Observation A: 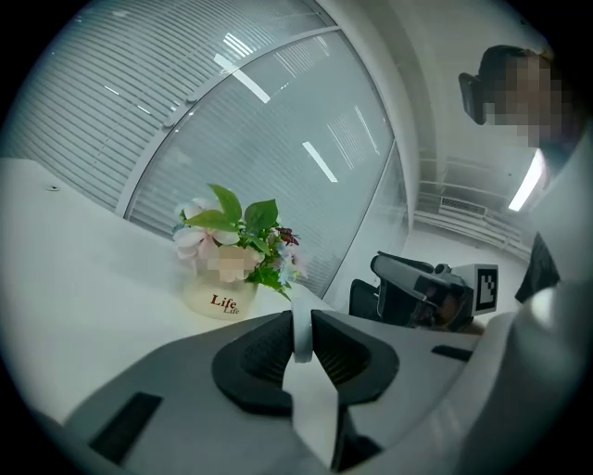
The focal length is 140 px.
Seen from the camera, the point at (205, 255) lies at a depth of 14.0 centimetres.
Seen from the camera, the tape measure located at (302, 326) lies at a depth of 9.8 centimetres.
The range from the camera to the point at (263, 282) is 20.8 centimetres.
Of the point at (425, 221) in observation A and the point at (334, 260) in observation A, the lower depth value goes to the point at (334, 260) in observation A.
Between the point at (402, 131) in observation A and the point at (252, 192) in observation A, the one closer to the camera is the point at (252, 192) in observation A.
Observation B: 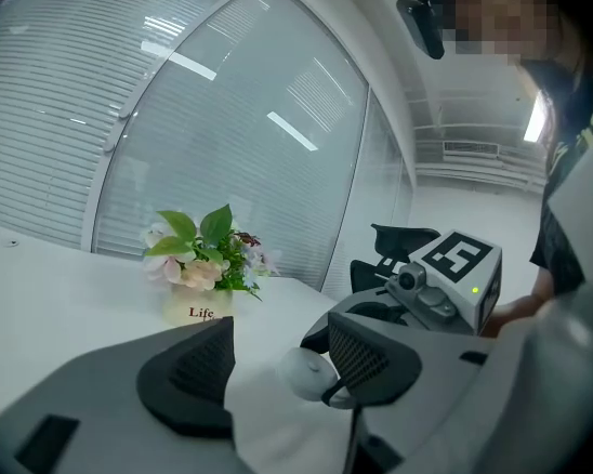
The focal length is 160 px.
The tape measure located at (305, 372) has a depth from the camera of 10.2 centimetres.
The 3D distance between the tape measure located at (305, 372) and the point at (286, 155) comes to 69.8 centimetres.
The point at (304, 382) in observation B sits 9.7 centimetres from the camera.
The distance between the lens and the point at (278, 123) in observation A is 43.2 centimetres.
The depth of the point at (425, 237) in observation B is 54.2 centimetres.
